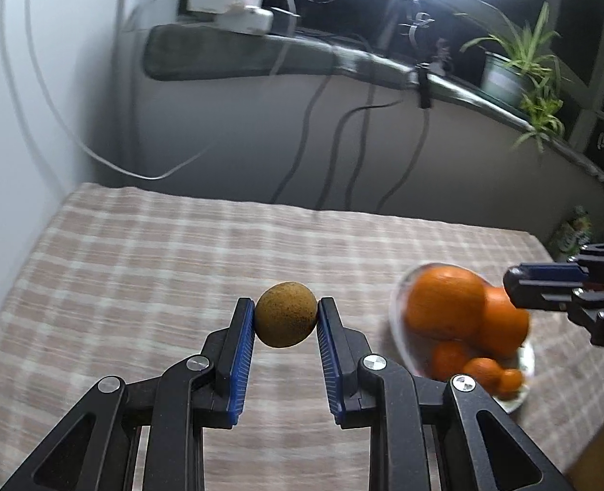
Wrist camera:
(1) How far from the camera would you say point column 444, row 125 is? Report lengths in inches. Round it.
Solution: 18
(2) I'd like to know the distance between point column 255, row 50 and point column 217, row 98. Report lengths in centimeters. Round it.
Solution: 9
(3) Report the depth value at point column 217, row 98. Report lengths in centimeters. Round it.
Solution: 40
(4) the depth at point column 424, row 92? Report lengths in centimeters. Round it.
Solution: 40
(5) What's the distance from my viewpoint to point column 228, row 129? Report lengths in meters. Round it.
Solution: 0.43
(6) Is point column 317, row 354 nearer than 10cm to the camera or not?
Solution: no
